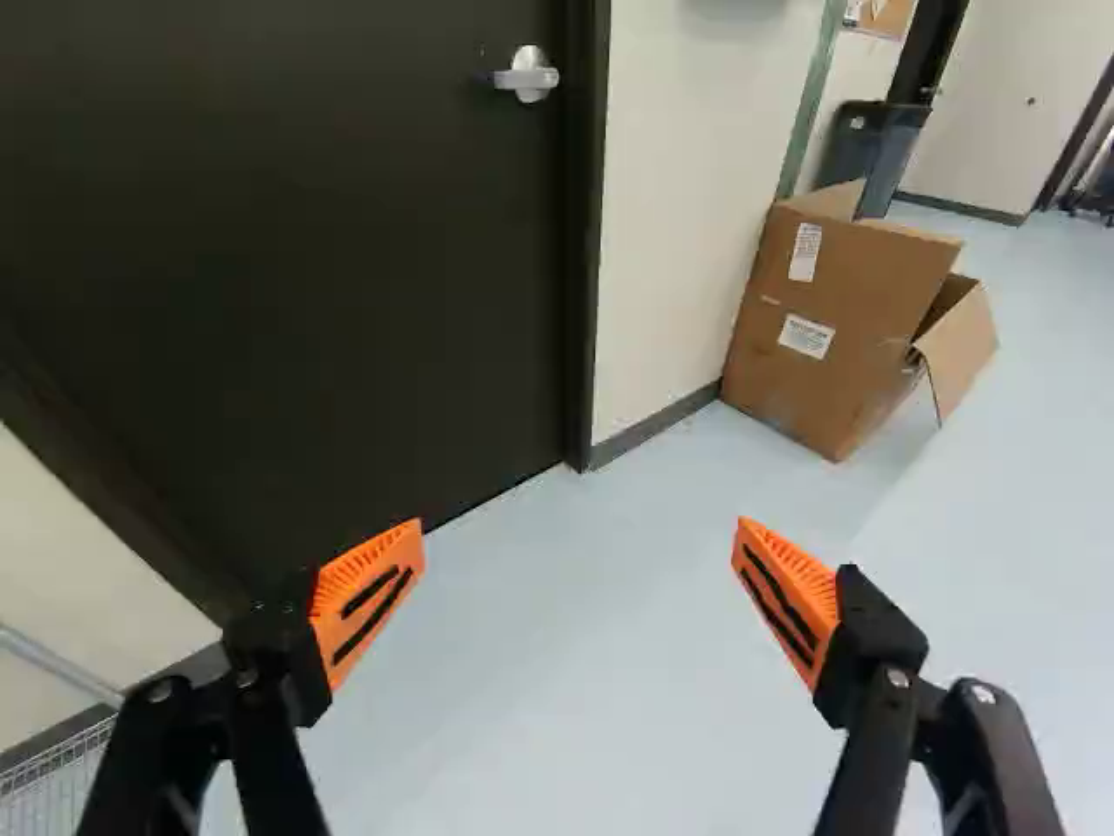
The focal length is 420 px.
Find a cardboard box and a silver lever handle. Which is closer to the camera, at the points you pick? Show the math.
Cardboard box: pixel (857, 305), depth ~ 109.9 cm
Silver lever handle: pixel (531, 77), depth ~ 65.5 cm
Comparison: 65.5 < 109.9
Answer: silver lever handle
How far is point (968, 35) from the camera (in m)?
3.324
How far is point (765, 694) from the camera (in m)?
0.810
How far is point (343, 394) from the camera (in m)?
0.791
